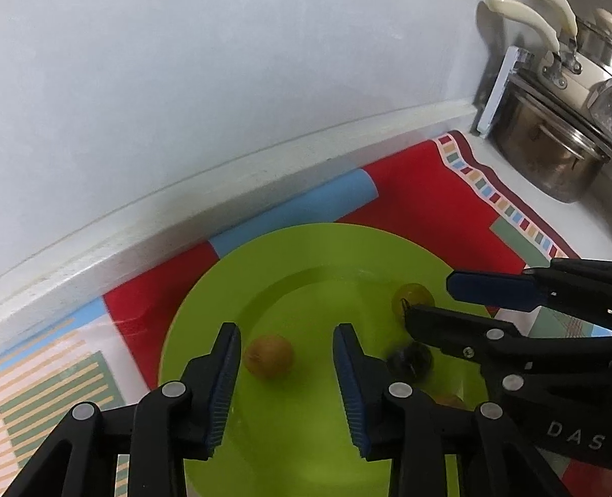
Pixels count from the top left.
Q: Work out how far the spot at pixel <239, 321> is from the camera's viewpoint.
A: 184 millimetres
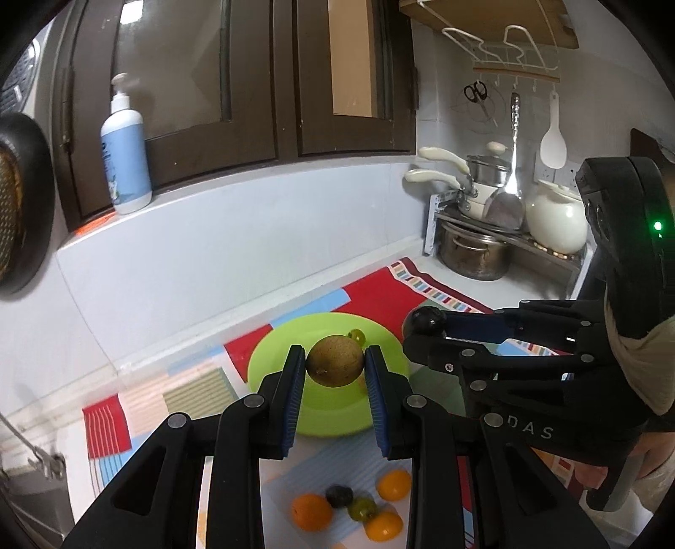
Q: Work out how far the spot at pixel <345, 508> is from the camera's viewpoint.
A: 184 millimetres
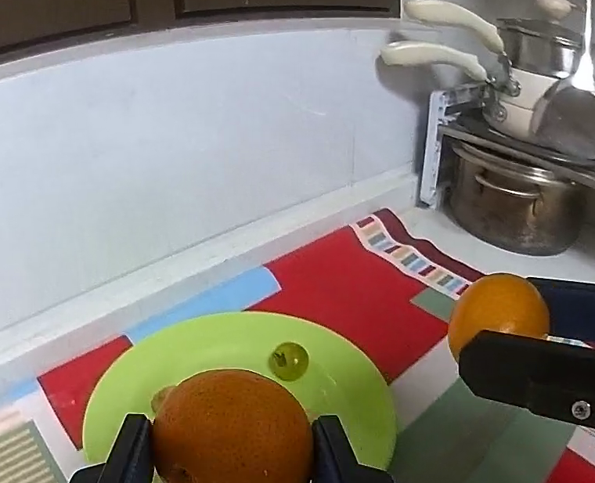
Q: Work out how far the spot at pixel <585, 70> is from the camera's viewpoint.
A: 453 millimetres
